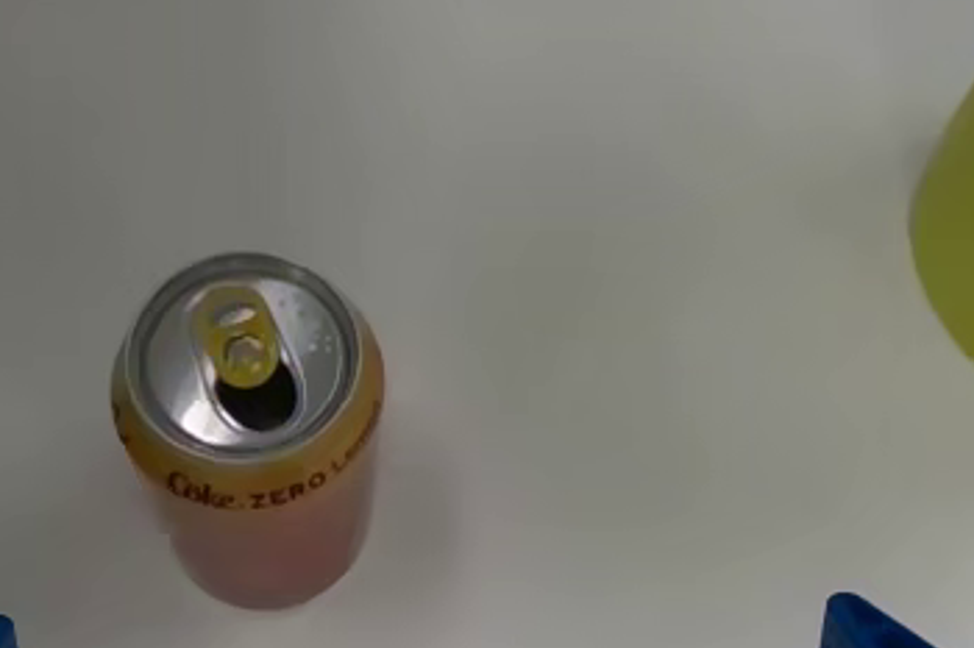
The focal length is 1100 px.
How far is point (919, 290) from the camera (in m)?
0.441
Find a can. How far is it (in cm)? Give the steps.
Position in the image: (254, 418)
Edges: (118, 431), (377, 431)
Span in the image = 377 - 118 = 259 px
True span ~ 6.1 cm
Distance = focal length * true span / span in the image = 1100 * 6.1 / 259 = 25.9 cm
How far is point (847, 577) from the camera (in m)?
0.380
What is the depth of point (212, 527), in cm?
27.1
